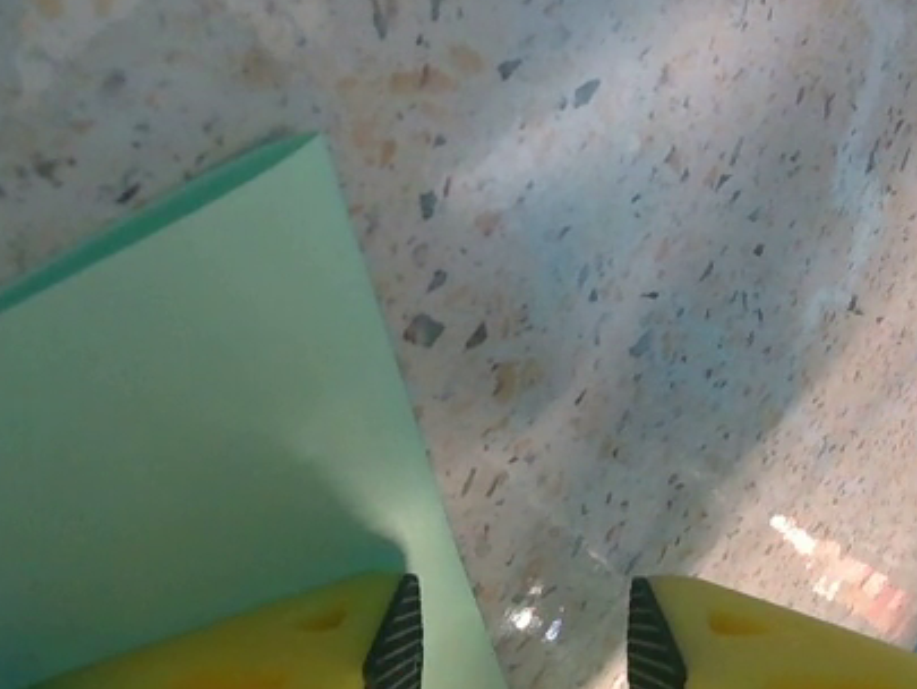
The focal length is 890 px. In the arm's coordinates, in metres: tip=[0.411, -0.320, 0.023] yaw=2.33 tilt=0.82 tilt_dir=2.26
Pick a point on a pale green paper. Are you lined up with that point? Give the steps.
Pale green paper: pixel (161, 438)
Spot straight below the gripper: (448, 554)
Offset right in the picture ≈ -0.028 m
Offset up in the picture ≈ 0.033 m
Picture right, in the arm's axes = (cos(yaw), sin(yaw)) = (cos(2.33), sin(2.33)) = (-0.688, 0.725)
Picture up, in the arm's axes = (-sin(yaw), cos(yaw)) = (-0.725, -0.688)
Move = offset right · picture right + offset up · picture up = -0.028 · (-0.688, 0.725) + 0.033 · (-0.725, -0.688) = (-0.005, -0.043) m
New position = tip + move = (0.411, -0.320) + (-0.005, -0.043) = (0.406, -0.363) m
Length of the move = √((-0.005)² + (-0.043)²) = 0.043 m
Lined up (within 0.02 m)? 0.043 ≥ 0.02, so no
